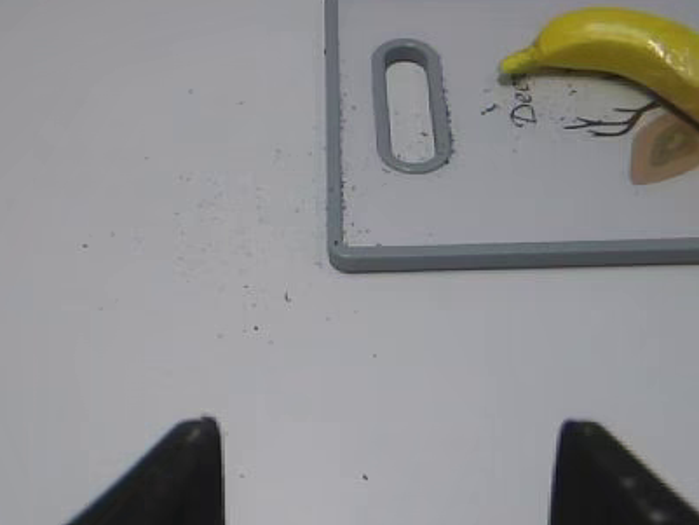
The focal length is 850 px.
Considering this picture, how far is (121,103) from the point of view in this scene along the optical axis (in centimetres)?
50.2

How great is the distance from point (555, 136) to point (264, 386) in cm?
21.1

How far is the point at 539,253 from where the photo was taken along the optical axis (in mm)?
411

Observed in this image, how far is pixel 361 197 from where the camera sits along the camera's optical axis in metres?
0.443

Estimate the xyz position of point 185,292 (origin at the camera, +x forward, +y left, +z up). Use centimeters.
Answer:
(41.5, 7.9, -1.4)

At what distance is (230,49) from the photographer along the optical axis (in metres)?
0.528

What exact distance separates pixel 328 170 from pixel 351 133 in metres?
0.031

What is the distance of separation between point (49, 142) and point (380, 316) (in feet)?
0.727

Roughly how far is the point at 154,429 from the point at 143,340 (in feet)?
0.154

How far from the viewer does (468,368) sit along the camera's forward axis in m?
0.379

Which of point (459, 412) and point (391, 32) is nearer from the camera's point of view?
point (459, 412)

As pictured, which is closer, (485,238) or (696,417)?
(696,417)

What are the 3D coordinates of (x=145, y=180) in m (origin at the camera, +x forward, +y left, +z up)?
(0.463, 0.109, 0.044)

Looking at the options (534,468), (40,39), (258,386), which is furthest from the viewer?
(40,39)

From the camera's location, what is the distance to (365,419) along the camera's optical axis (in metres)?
0.367

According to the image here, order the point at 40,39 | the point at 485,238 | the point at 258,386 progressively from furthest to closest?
the point at 40,39 > the point at 485,238 > the point at 258,386

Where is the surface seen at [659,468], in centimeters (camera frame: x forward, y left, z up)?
(34.5, -12.6, -8.3)

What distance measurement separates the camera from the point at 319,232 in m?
0.434

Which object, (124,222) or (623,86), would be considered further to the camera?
(623,86)

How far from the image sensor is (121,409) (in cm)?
37.6

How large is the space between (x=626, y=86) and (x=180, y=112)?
25.6 cm

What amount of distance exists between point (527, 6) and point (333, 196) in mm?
197

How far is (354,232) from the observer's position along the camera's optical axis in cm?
42.9
